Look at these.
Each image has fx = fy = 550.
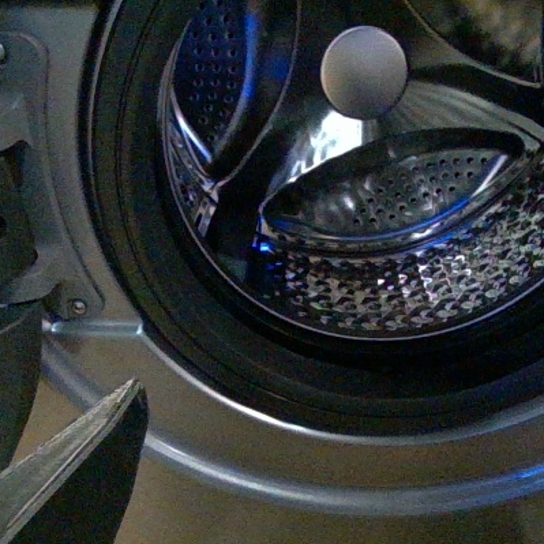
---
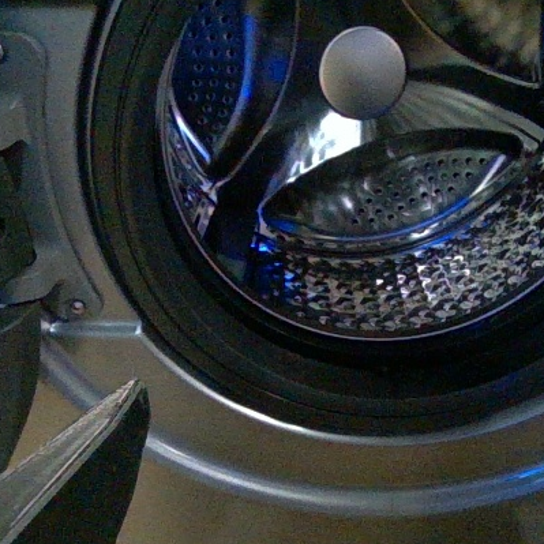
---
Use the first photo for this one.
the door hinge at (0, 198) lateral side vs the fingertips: Left
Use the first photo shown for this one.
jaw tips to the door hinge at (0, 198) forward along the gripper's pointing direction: 17 cm
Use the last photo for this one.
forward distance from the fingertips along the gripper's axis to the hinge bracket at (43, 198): 20 cm
